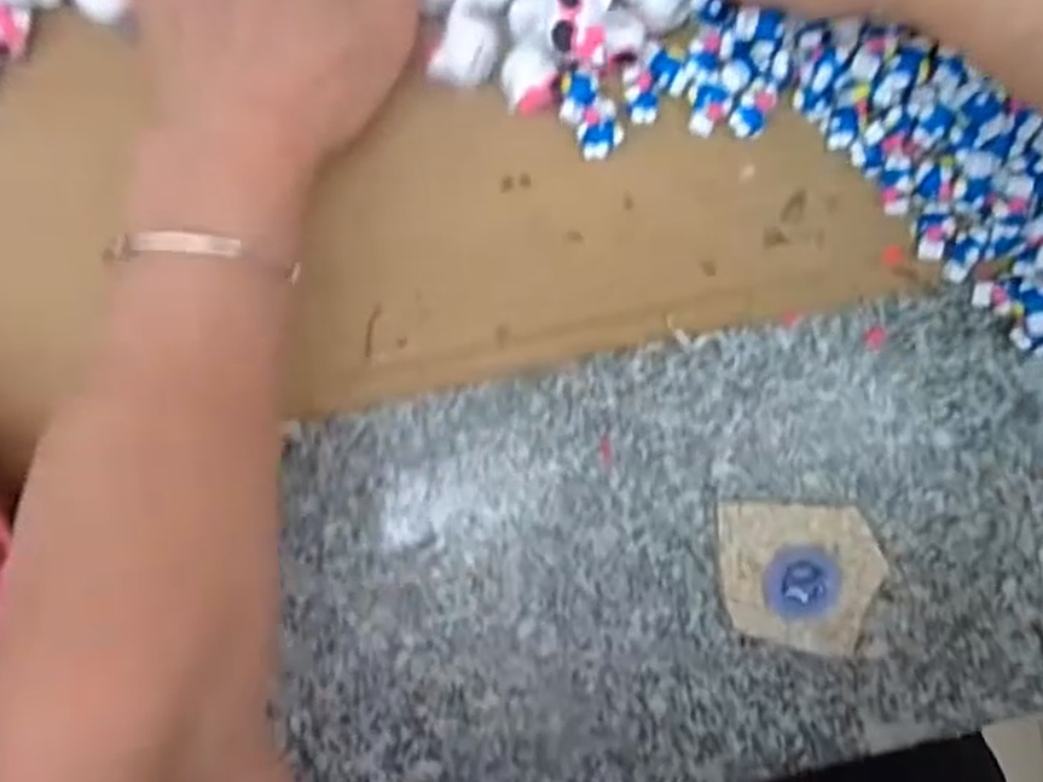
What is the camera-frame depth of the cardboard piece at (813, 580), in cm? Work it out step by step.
Opposite edges: (718, 575), (888, 575)
Physical size parallel to the image plane ≈ 7.1 cm
Apparent size = 888 − 718 = 170 px
Focal length ≈ 850 px
Distance = focal length × physical size / apparent size = 850 × 7.1 / 170 = 35.5 cm
